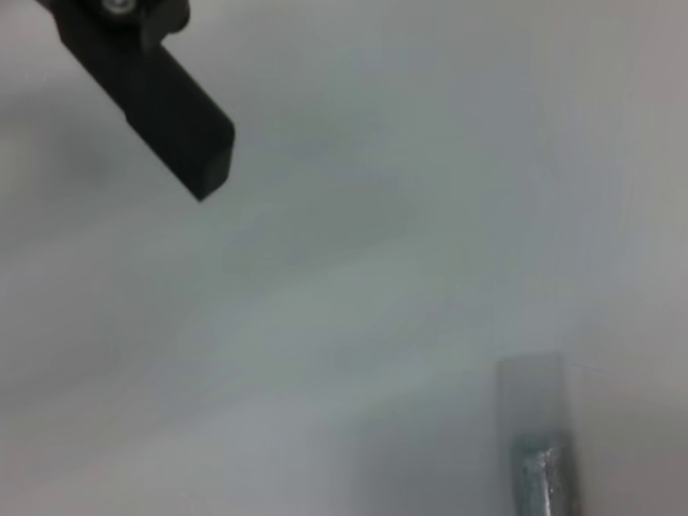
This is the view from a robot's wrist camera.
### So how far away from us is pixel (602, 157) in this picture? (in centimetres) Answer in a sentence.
Looking through the camera, pixel (602, 157) is about 21.0 centimeters away.

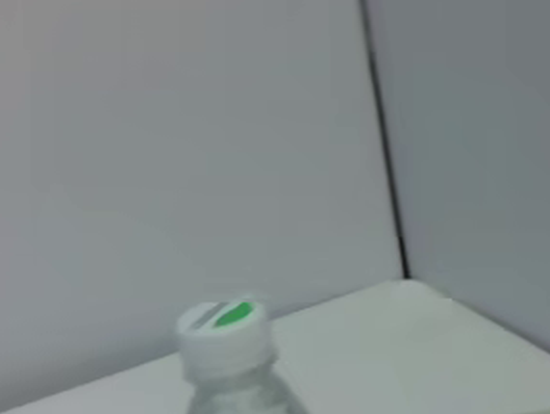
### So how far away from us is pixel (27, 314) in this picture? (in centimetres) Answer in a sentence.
Looking through the camera, pixel (27, 314) is about 80.4 centimeters away.

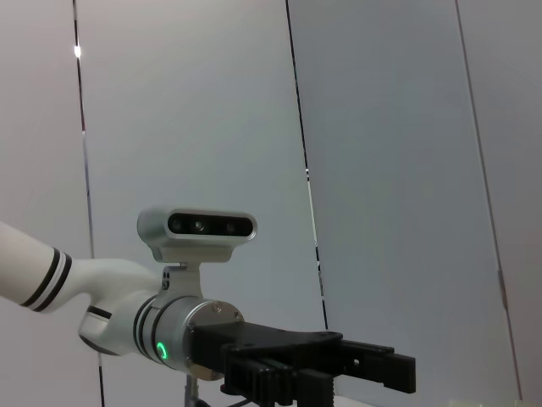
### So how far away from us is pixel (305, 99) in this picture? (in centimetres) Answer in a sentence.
Looking through the camera, pixel (305, 99) is about 100.1 centimeters away.

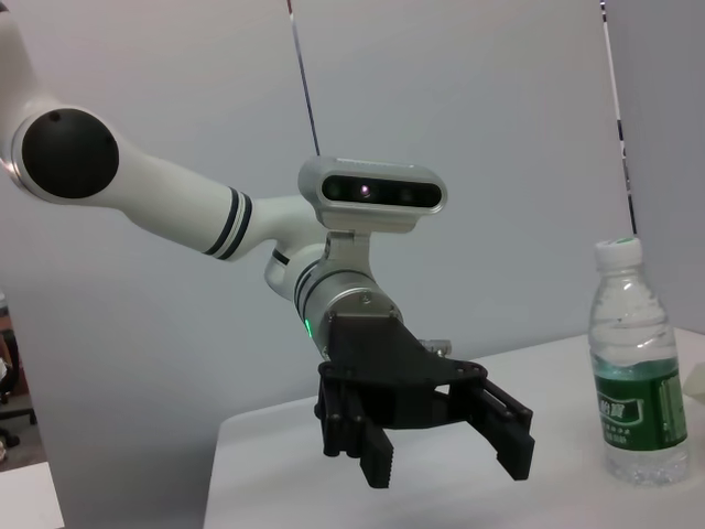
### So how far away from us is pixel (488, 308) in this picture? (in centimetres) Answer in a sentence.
Looking through the camera, pixel (488, 308) is about 91.4 centimeters away.

